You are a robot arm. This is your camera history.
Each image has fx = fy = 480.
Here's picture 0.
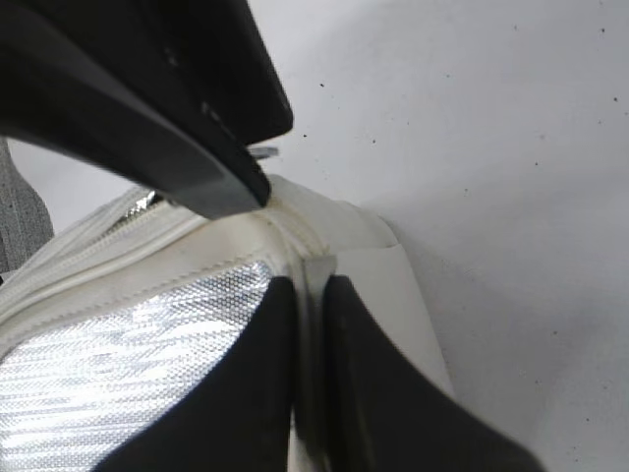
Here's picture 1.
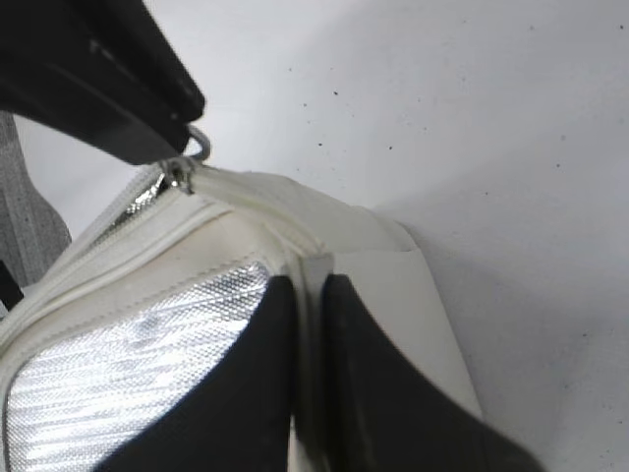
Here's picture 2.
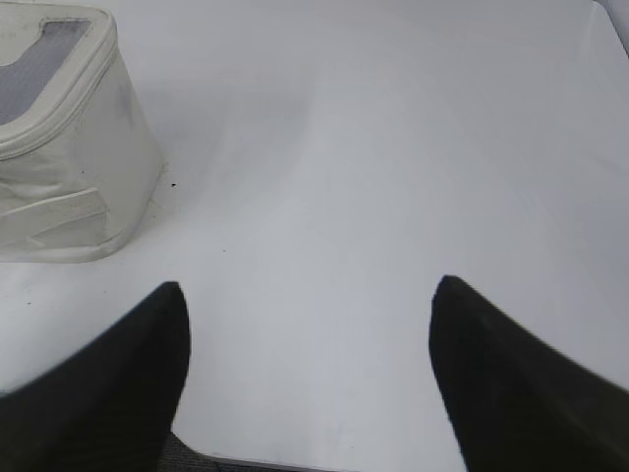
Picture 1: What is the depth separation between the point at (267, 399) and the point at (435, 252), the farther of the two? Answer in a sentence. The depth gap between the point at (267, 399) and the farther point at (435, 252) is 16 cm.
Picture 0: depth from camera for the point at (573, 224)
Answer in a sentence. From where the picture was taken, the point at (573, 224) is about 21 cm away.
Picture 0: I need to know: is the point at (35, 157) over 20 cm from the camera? yes
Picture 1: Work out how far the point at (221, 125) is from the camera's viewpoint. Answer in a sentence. From the lens, the point at (221, 125) is about 27 cm away.
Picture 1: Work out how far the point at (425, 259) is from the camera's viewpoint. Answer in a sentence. The photo places the point at (425, 259) at a depth of 23 cm.
